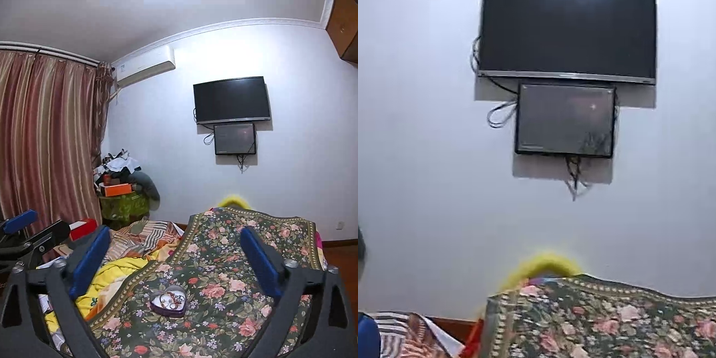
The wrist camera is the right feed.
Along the camera's viewing axis, the large TV @ (569,30) is five feet out.
